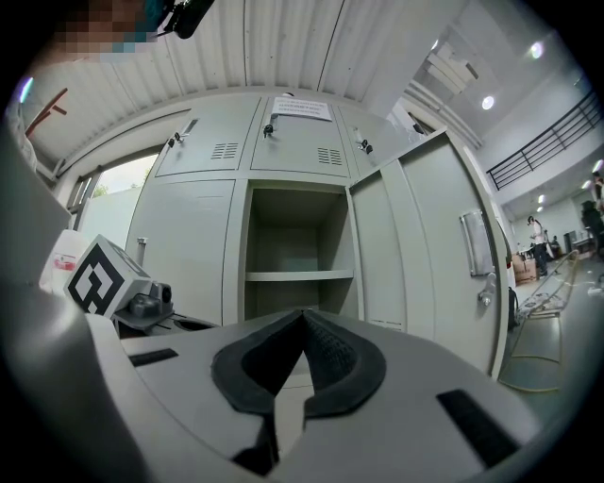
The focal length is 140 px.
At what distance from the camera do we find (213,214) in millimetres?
273

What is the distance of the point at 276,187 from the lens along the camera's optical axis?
337 millimetres

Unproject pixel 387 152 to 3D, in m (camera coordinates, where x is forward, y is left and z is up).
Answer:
(0.432, -0.306, 0.325)

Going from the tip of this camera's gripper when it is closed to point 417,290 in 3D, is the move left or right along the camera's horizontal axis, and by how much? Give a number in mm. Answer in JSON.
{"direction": "right", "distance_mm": 191}

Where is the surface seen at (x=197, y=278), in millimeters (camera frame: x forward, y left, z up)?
(234, 207, -75)

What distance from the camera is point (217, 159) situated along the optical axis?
0.309 meters

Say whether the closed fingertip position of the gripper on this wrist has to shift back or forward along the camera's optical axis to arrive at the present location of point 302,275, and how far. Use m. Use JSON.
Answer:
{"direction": "forward", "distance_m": 0.217}

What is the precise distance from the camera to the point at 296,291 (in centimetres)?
66.2

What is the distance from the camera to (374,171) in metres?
0.278

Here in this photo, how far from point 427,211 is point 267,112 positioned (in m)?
0.557

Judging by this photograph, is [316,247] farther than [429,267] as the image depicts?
Yes

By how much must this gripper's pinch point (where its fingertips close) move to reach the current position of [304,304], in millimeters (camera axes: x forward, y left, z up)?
(545, -7, -256)

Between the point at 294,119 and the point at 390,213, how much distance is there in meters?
0.435

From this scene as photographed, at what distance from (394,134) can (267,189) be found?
624 mm

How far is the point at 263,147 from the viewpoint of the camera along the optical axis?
341 mm

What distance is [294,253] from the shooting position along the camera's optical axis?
69.9cm

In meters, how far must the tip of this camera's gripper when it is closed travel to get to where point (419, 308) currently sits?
0.216

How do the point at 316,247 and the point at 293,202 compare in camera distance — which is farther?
the point at 316,247

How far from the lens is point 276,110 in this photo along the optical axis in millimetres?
394

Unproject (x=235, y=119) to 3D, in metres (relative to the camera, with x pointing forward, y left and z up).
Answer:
(0.362, 0.229, 0.404)

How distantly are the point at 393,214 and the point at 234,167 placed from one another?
37.5 centimetres

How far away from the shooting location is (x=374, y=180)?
290 mm

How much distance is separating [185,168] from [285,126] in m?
0.319

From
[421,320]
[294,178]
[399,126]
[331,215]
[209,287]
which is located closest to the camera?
[421,320]

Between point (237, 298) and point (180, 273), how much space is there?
5.16 inches

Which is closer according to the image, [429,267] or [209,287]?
[429,267]

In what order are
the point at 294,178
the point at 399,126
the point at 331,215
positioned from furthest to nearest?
the point at 399,126, the point at 331,215, the point at 294,178
